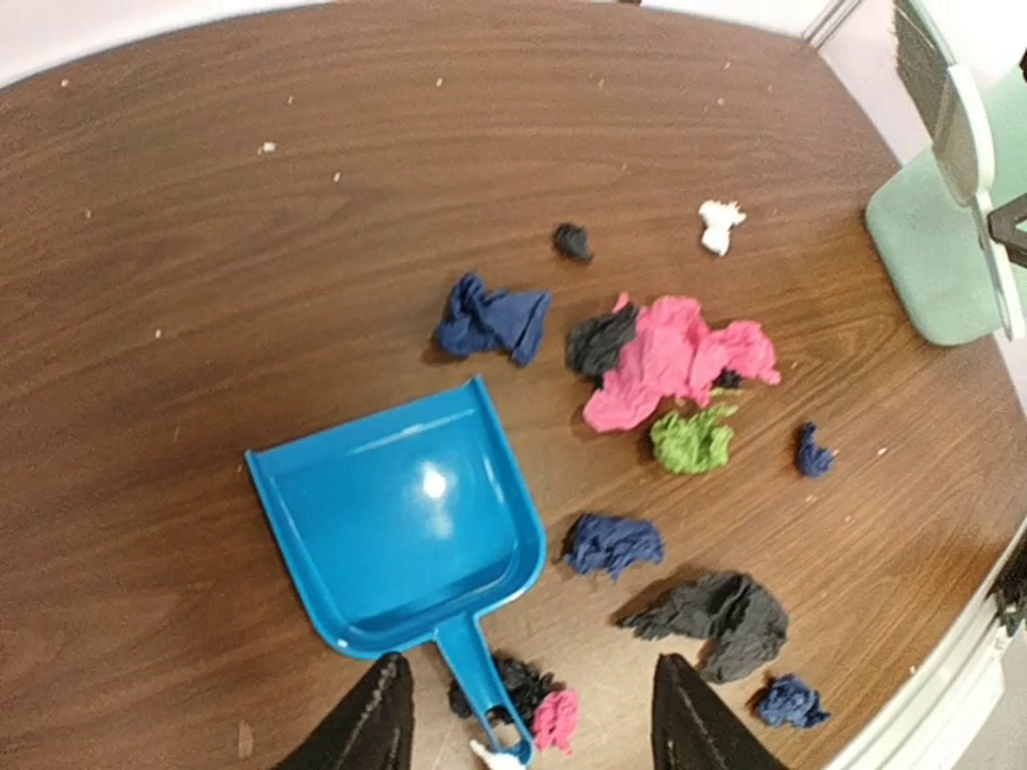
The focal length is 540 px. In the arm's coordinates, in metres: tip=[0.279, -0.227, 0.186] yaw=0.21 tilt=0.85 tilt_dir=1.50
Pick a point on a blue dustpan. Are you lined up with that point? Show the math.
Blue dustpan: pixel (401, 509)
Where the gripper would land if lowered vertically: (433, 635)
Offset right in the picture ~ -0.015 m
Offset up in the picture ~ 0.059 m
Picture right, in the arm's axes = (cos(yaw), sin(yaw)) = (cos(0.21), sin(0.21)) = (0.978, 0.208)
Picture up, in the arm's axes = (-sin(yaw), cos(yaw)) = (-0.208, 0.978)
Move = offset right * picture right + offset up * picture up = -0.015 * (0.978, 0.208) + 0.059 * (-0.208, 0.978) = (-0.027, 0.055) m
Target = tip + move = (0.279, -0.227) + (-0.027, 0.055) = (0.252, -0.172) m
Distance to move = sqrt((-0.027)**2 + 0.055**2) = 0.061 m
Lined up (within 0.02 m)? 0.061 >= 0.02, so no
